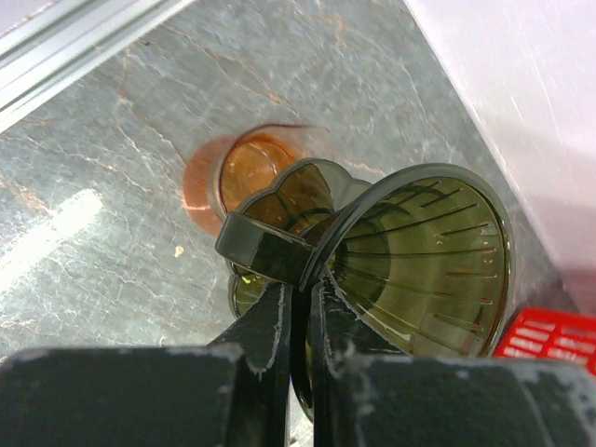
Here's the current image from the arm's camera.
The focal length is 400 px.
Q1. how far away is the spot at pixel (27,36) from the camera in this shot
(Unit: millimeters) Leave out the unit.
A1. 300

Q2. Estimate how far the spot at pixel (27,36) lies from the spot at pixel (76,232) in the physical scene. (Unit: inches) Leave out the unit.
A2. 6

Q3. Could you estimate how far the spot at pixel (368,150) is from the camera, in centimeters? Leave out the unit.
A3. 40

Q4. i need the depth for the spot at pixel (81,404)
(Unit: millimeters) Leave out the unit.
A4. 31

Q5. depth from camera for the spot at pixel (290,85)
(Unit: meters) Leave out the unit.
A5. 0.37

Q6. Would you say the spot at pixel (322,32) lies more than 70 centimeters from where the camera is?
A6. No

